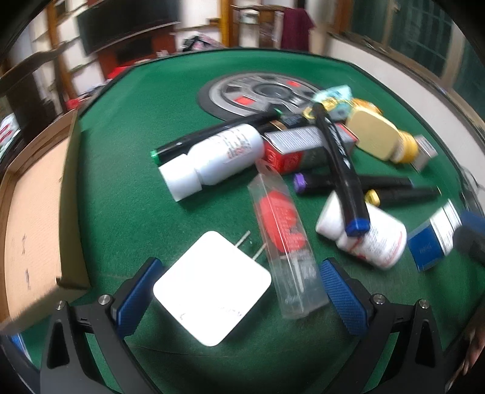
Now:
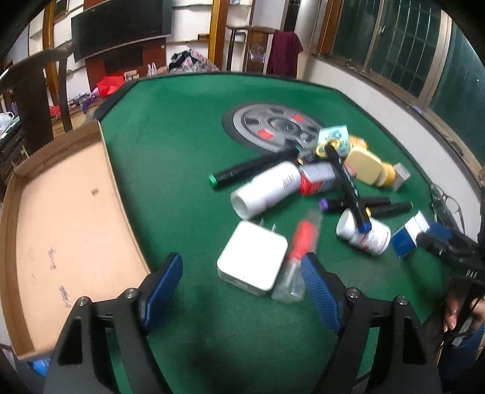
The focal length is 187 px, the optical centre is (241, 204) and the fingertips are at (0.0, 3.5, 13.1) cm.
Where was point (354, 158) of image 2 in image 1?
[359, 122]
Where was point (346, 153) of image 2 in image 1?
[345, 114]
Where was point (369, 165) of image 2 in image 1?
[380, 131]
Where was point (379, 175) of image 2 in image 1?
[395, 147]
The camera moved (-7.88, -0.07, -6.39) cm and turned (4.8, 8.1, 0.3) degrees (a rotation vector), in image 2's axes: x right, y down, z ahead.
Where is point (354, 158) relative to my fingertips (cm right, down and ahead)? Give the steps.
In image 1: (359, 122)
Lens distortion: too large to triangulate
Depth by eye: about 23.6 cm
Right of the camera: about 16.9 cm
Down from the camera: about -6.8 cm
Offset = (right, down, depth) - fingertips = (16.9, -6.8, 23.6) - (0.0, 3.5, 13.1) = (16.9, -10.3, 10.5) cm
Between the fingers? no
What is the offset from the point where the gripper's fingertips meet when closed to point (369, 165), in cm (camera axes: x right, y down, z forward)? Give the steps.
In image 1: (380, 131)
Lens distortion: too large to triangulate
Depth by eye: about 22.6 cm
Right of the camera: about 19.0 cm
Down from the camera: about -5.8 cm
Offset = (right, down, depth) - fingertips = (19.0, -5.8, 22.6) - (0.0, 3.5, 13.1) = (19.0, -9.3, 9.5) cm
Between the fingers? no
